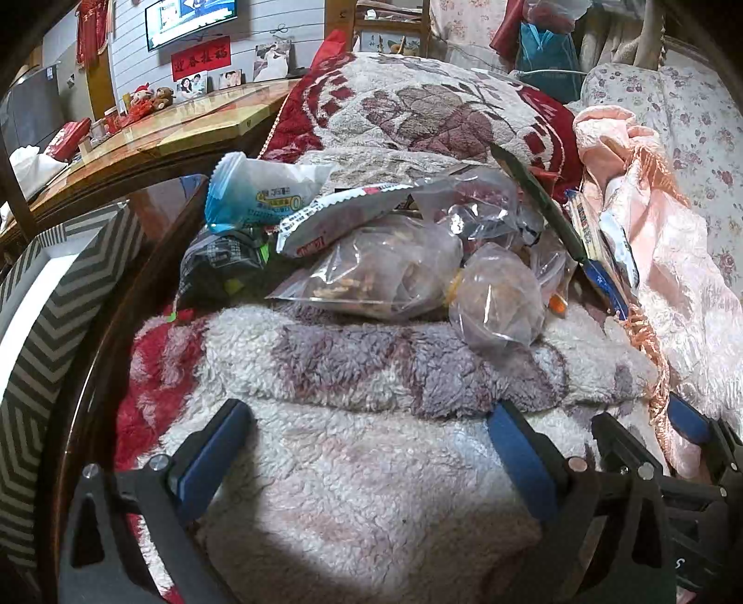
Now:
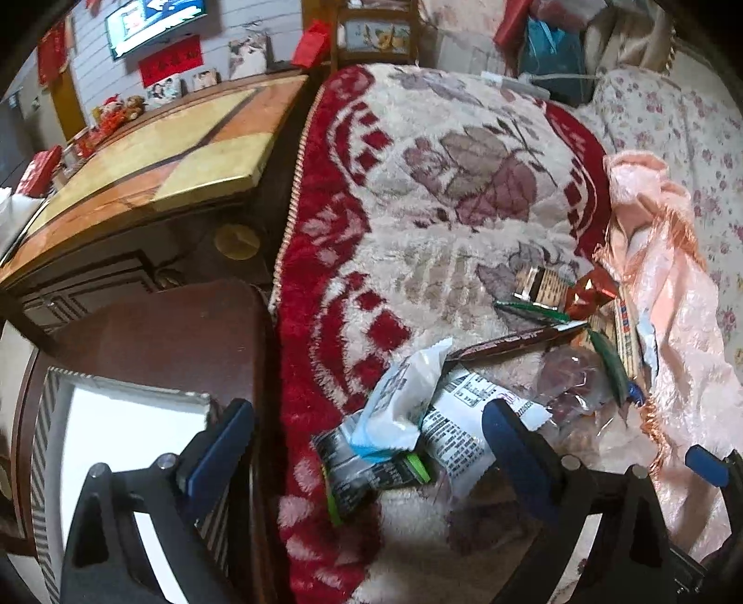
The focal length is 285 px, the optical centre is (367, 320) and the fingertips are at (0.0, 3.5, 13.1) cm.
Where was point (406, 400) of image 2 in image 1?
[259, 174]
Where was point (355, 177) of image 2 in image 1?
[320, 121]
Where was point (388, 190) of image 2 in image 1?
[346, 129]
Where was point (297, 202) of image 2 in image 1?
[269, 141]
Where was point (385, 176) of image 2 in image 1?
[344, 119]
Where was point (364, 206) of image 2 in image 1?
[323, 141]
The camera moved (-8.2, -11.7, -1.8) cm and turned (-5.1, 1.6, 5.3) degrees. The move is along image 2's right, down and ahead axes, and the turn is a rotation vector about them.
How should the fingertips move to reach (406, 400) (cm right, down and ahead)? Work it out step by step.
In image 1: (259, 174)
Lens distortion: too large to triangulate
Depth ≈ 13.6 cm
Right of the camera ≈ 1.9 cm
Down from the camera ≈ 4.0 cm
Offset = (right, down, depth) - fingertips = (1.9, 4.0, 13.6) - (0.0, 3.5, 13.1) = (1.9, 0.5, 0.5) cm
Would closing now pinch that exact spot? yes
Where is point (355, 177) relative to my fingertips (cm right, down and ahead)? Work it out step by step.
In image 1: (320, 121)
Lens distortion: too large to triangulate
Depth ≈ 29.4 cm
Right of the camera ≈ -1.3 cm
Down from the camera ≈ -16.2 cm
Offset = (right, down, depth) - fingertips = (-1.3, -16.2, 29.4) - (0.0, 3.5, 13.1) = (-1.3, -19.7, 16.3) cm
Would closing now pinch that exact spot? no
